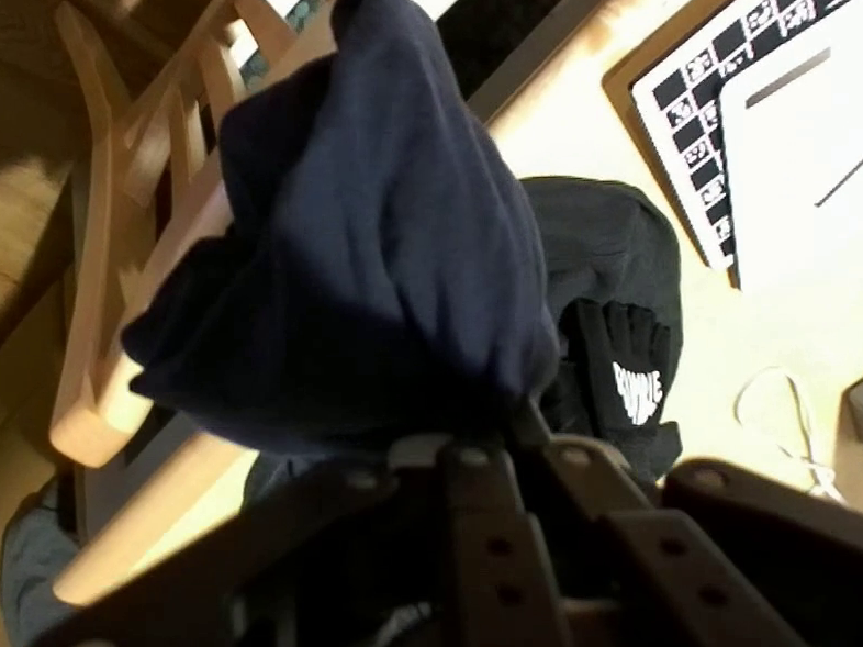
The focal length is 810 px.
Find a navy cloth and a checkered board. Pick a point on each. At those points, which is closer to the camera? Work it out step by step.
Navy cloth: at (344, 328), depth ~ 15.4 cm
Checkered board: at (675, 81), depth ~ 47.0 cm
Depths: 15.4 < 47.0
Closer to the camera: navy cloth
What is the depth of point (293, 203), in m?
0.15
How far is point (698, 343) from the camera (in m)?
0.66
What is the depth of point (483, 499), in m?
0.11
